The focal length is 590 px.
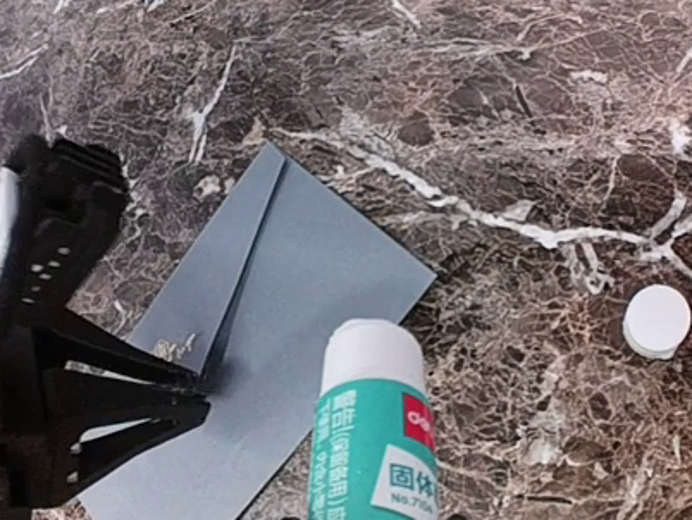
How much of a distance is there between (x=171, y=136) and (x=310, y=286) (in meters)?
0.128

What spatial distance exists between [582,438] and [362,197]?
0.138 meters

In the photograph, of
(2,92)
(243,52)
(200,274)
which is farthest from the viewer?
(2,92)

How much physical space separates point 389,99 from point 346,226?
6.3 centimetres

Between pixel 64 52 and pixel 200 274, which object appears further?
pixel 64 52

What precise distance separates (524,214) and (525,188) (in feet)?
0.036

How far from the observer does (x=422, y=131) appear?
0.255m

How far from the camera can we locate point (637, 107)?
8.62 inches

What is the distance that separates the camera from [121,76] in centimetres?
34.7

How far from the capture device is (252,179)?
28.5cm

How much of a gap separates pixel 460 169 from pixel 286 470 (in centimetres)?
15.1

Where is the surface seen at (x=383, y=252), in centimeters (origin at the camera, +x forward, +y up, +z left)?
(25.0, 0.3, -1.6)

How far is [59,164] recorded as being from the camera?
140mm

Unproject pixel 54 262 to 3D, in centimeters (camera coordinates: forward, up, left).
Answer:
(14.5, -0.1, 7.8)

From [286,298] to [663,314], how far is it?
0.158 metres

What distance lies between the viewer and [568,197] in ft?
0.735

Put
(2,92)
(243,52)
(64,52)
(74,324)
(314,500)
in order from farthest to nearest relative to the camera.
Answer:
(2,92) → (64,52) → (243,52) → (74,324) → (314,500)

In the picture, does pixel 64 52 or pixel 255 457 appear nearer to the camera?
pixel 255 457

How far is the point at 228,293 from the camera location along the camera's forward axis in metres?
0.277

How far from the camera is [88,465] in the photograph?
209 millimetres

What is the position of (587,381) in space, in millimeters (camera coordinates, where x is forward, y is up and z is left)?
(207, -46, -91)

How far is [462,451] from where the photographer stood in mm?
221
